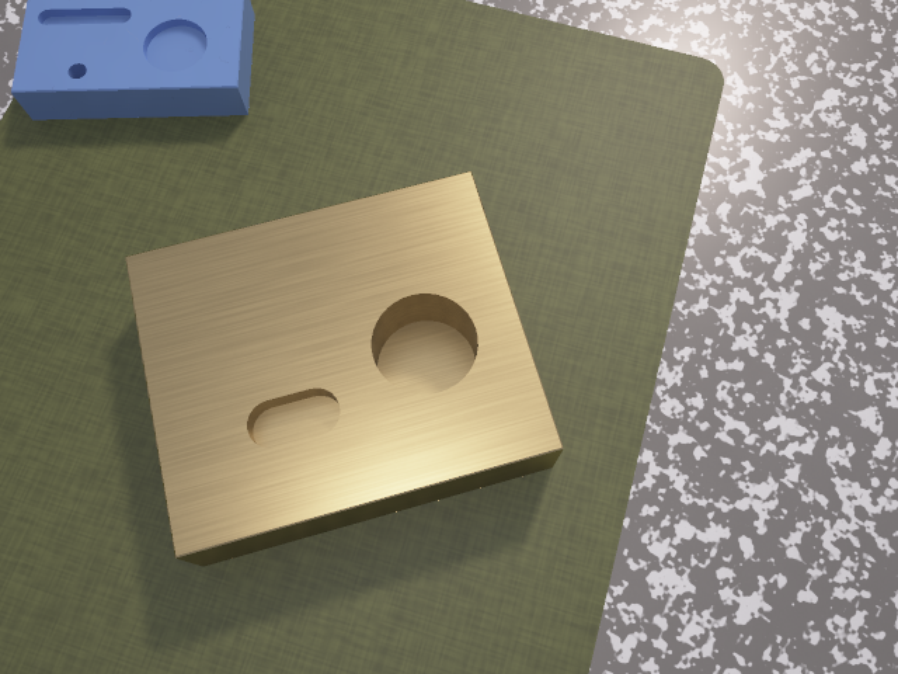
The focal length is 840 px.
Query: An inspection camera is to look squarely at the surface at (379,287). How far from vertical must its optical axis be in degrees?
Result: ~0°
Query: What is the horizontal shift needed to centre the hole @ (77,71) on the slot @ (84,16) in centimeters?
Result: ~3 centimeters
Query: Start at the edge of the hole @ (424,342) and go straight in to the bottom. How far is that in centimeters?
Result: ~3 centimeters
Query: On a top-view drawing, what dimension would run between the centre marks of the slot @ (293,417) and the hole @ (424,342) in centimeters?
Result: ~5 centimeters
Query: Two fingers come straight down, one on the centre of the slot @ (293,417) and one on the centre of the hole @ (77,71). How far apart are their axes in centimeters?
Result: ~17 centimeters
